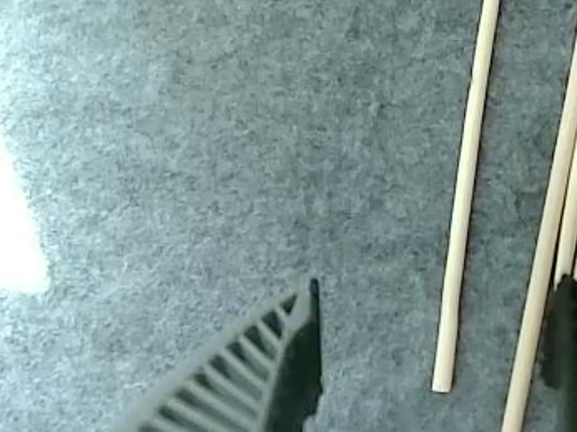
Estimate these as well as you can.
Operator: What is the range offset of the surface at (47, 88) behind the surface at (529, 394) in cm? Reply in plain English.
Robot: Approximately 7.5 cm.
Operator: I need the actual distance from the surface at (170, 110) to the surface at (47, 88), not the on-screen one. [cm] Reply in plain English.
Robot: Just about 5.2 cm.
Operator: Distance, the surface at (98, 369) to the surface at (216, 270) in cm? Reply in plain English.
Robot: That's roughly 5.2 cm.
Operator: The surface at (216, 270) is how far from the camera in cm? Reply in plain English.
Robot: That's 26.5 cm.
